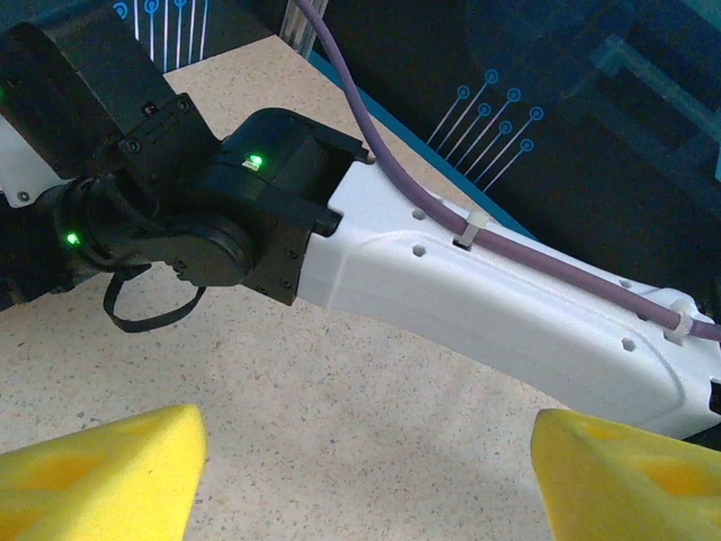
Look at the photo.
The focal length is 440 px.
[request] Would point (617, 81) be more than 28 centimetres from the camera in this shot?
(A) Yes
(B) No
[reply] (A) Yes
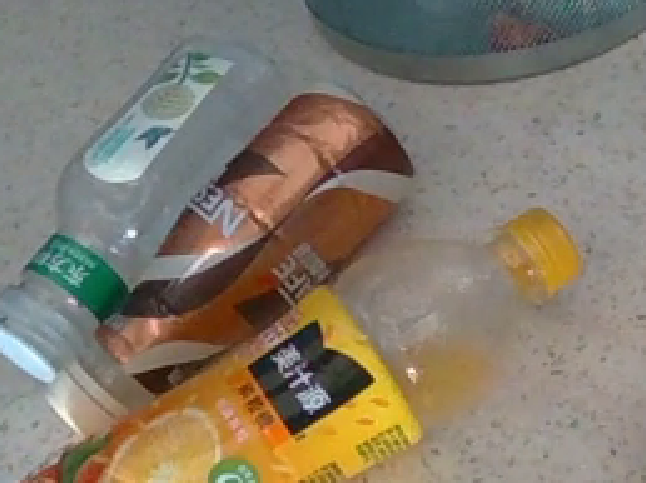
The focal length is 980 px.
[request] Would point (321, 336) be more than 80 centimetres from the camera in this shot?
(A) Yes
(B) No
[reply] (B) No
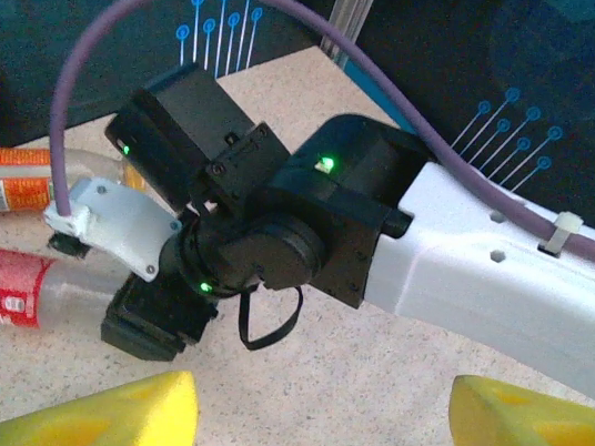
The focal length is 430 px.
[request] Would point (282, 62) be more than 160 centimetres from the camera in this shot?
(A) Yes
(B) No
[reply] (B) No
